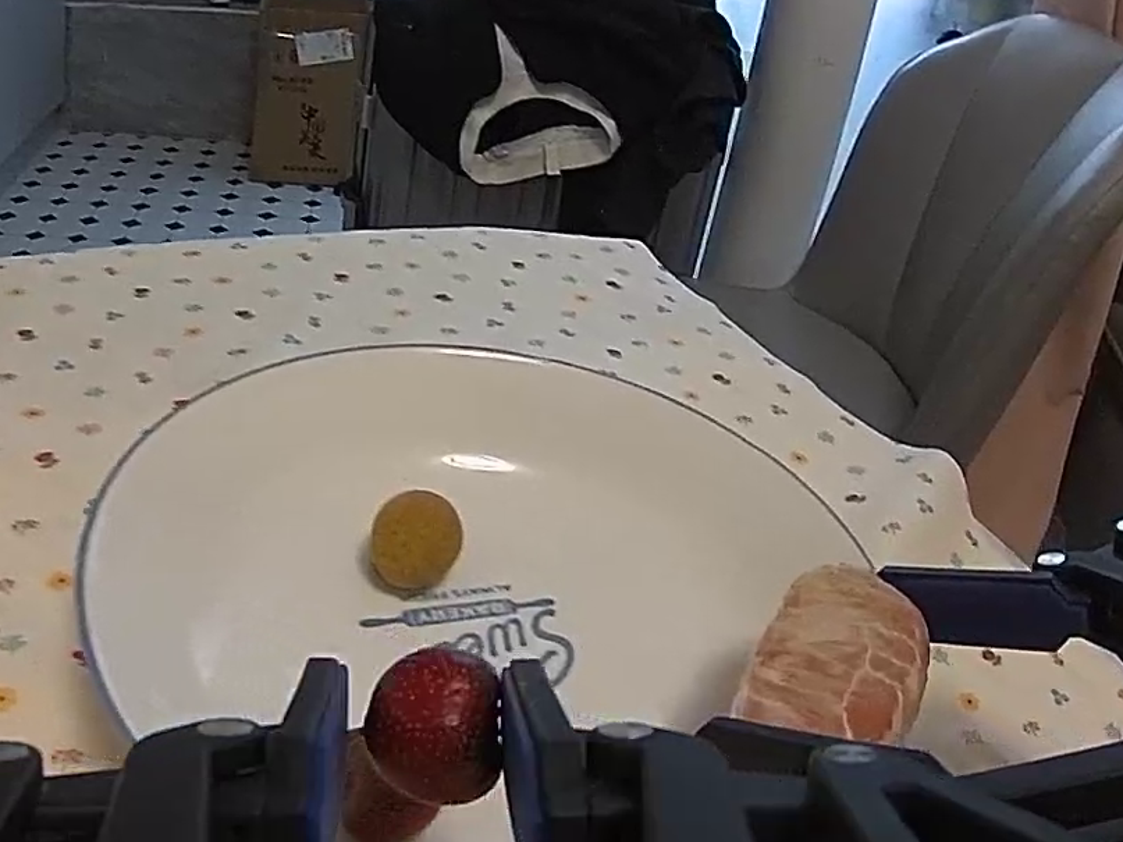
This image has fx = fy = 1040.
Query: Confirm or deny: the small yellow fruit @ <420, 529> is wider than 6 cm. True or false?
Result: false
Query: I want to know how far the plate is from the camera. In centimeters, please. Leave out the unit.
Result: 30.8
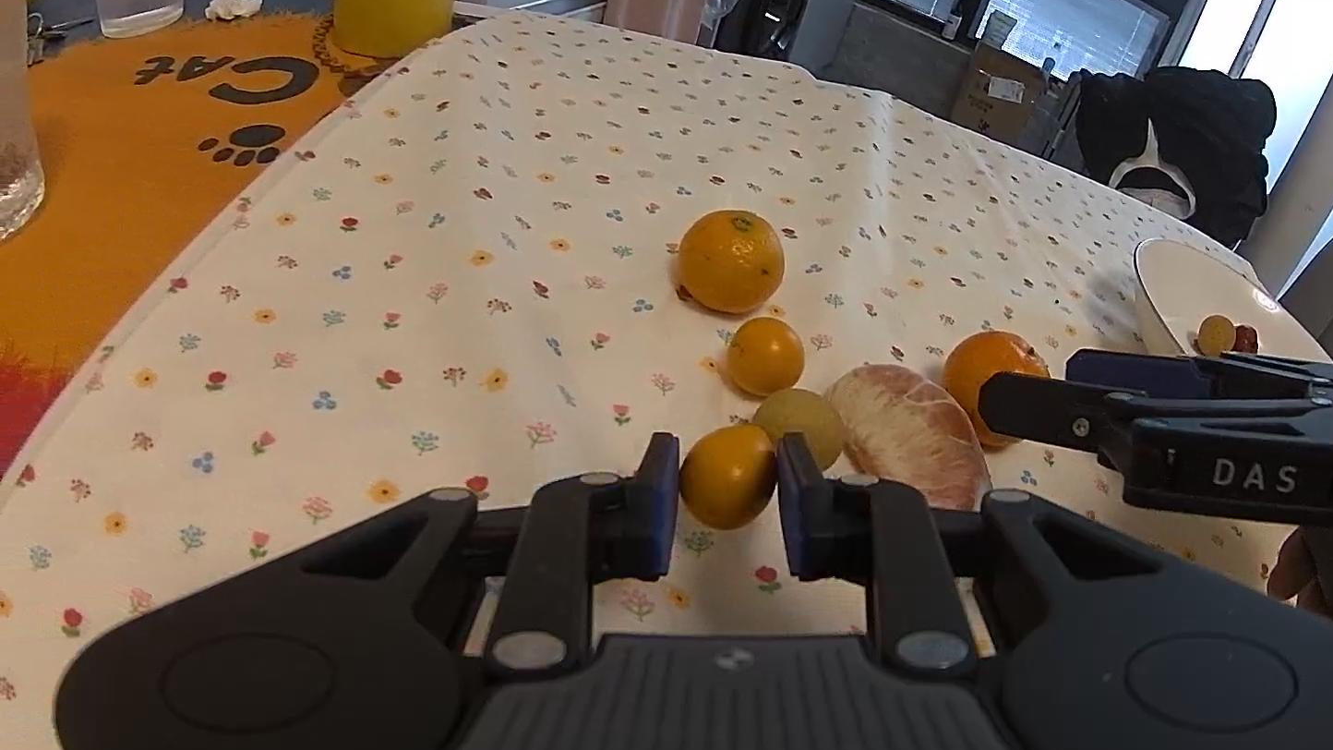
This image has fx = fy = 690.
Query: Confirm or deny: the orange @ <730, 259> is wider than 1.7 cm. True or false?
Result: true
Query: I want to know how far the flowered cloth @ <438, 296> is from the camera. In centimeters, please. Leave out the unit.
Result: 21.5
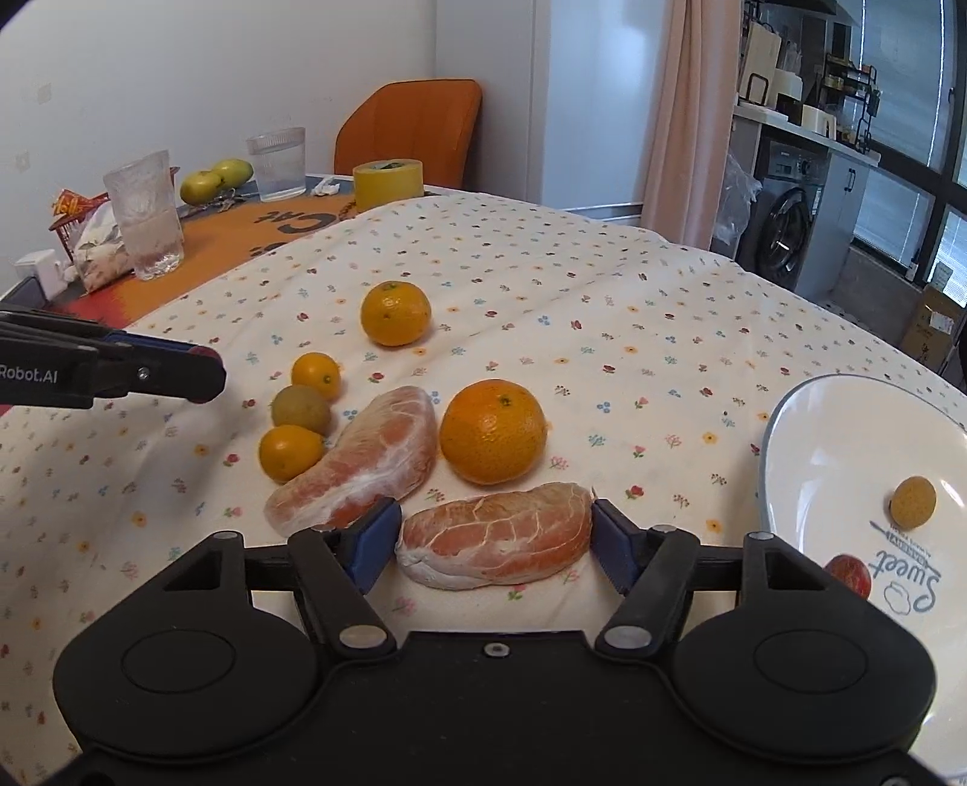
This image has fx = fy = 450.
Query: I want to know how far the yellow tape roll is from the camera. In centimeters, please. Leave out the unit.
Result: 44.0
